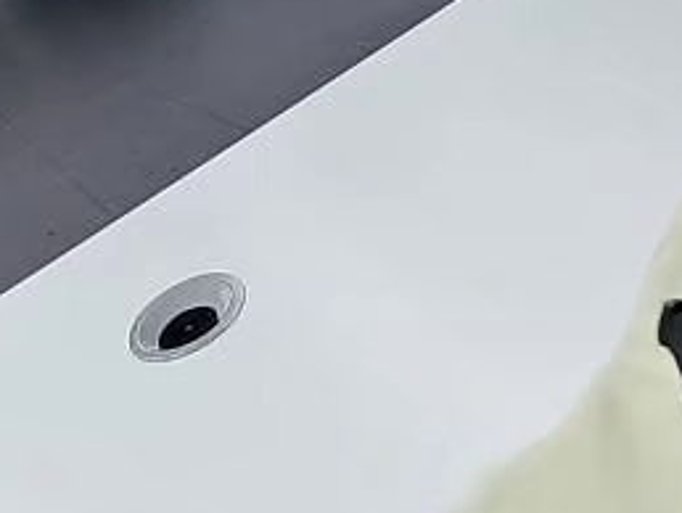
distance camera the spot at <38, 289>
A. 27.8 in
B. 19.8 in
B. 19.8 in

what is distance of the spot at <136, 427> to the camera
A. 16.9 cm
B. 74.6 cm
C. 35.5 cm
C. 35.5 cm

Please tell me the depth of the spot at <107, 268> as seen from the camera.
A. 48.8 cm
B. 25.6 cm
A. 48.8 cm

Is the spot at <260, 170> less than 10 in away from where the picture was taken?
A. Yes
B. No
B. No

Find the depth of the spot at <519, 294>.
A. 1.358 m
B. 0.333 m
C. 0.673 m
B. 0.333 m

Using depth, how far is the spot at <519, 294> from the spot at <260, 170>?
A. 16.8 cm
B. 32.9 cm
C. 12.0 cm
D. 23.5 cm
D. 23.5 cm

